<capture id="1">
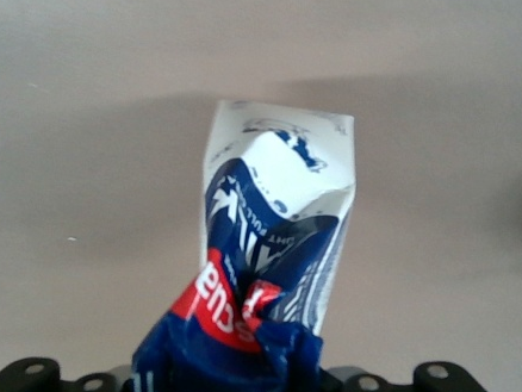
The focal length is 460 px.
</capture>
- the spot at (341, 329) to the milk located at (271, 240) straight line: 30.4 cm
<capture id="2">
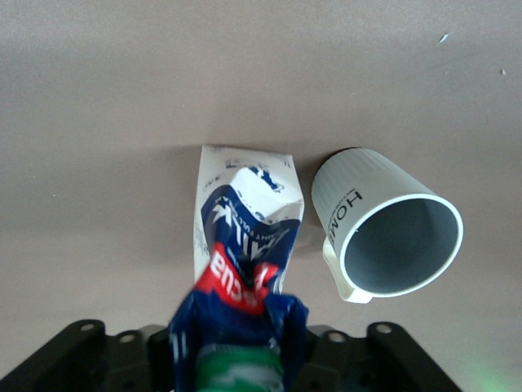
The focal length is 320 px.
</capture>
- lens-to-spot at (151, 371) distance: 9.4 cm
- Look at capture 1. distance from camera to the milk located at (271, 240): 14.4 cm
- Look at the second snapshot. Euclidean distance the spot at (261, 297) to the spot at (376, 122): 19.6 cm
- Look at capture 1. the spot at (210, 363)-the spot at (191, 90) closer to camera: The spot at (210, 363)
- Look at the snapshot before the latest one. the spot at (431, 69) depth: 31.9 cm
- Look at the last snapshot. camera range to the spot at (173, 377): 8.6 cm
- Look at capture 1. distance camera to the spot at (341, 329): 42.0 cm
